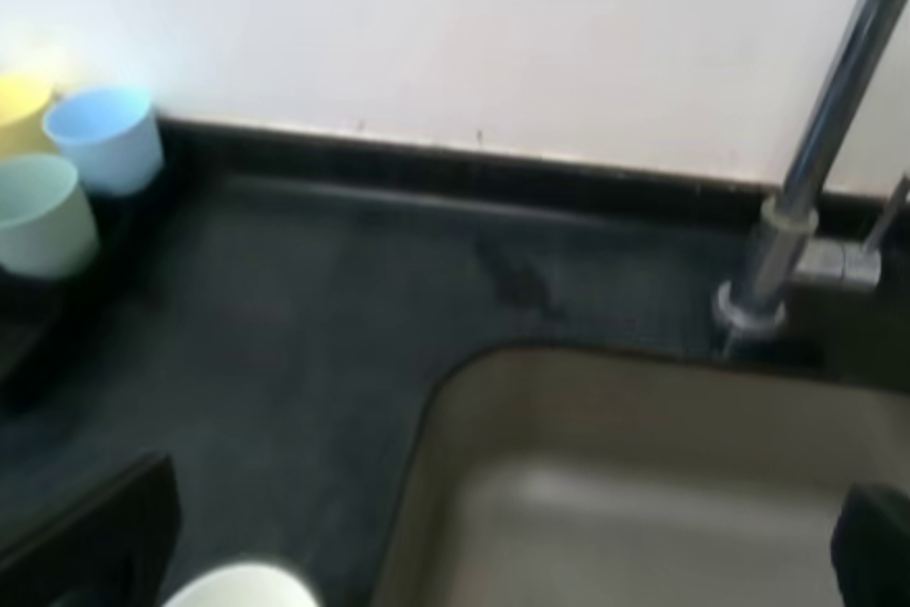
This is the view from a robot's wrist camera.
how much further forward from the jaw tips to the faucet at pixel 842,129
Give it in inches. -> 12in.
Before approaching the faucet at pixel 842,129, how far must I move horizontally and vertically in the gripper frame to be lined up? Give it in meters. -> Right 0.19m, then down 0.04m.
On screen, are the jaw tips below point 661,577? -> No.
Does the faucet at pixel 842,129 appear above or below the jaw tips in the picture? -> Above.
